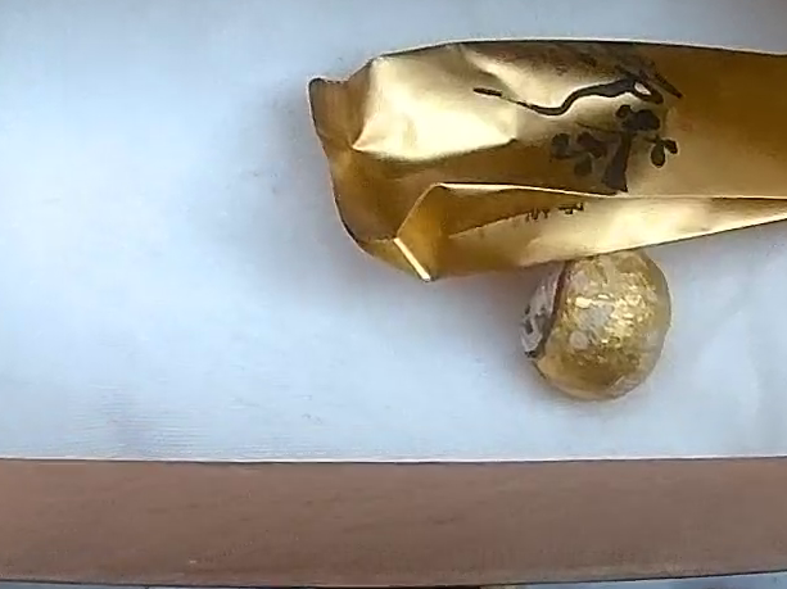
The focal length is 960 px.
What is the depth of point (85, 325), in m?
0.209
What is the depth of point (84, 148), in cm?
21.1
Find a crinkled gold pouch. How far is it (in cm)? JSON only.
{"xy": [584, 171], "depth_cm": 20.7}
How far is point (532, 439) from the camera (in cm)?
22.4
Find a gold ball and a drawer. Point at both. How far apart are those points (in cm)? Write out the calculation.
Gold ball: at (597, 341), depth ≈ 21.5 cm
Drawer: at (403, 494), depth ≈ 11.0 cm
Offset in the image plane ≈ 4.4 cm
Depth offset = 21.5 − 11.0 = 10.5 cm
Distance = √(offset in the image plane² + depth offset²) = √(4.4² + 10.5²) = 11.4 cm
